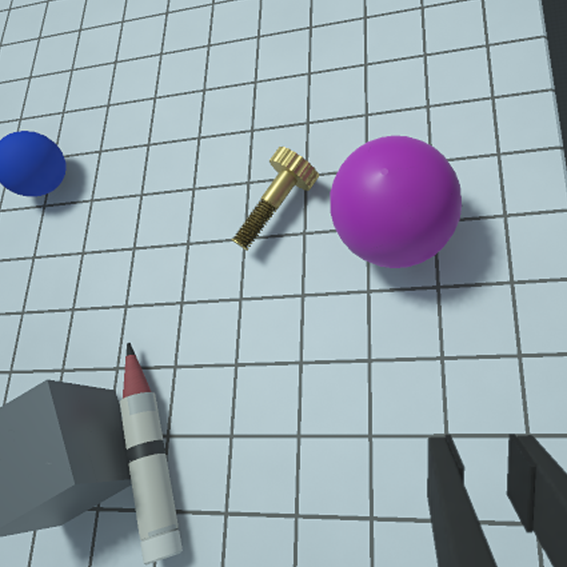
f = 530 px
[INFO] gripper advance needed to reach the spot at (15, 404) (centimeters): 11
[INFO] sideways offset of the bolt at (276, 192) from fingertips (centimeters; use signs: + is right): -7
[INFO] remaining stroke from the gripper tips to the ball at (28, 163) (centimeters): 21
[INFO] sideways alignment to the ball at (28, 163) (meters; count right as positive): -0.23
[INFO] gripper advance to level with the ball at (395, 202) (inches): 4
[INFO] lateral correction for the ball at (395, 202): left
